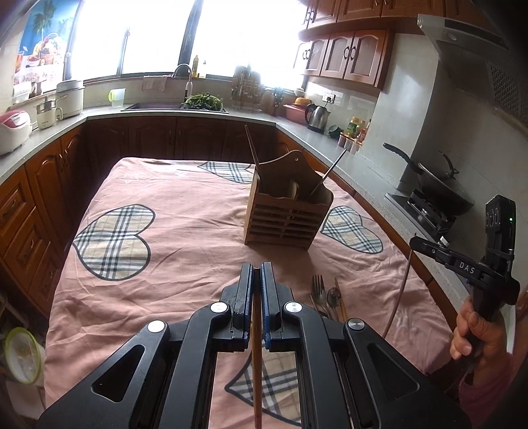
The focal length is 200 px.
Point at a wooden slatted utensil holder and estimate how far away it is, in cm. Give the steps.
Location: (281, 215)
Edges: (281, 244), (300, 151)
Span in pixels = √((300 − 281)² + (244 − 151)²) = 95 px
Actual span ≈ 19.0 cm
Distance = focal length × actual span ÷ span in pixels = 200 × 19.0 ÷ 95 = 40.0 cm
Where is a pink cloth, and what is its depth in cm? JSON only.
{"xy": [195, 236], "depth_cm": 38.7}
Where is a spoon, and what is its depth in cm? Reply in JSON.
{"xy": [334, 294], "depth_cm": 32.1}
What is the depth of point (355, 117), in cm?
129.0
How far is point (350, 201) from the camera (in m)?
0.657
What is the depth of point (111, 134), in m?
1.095
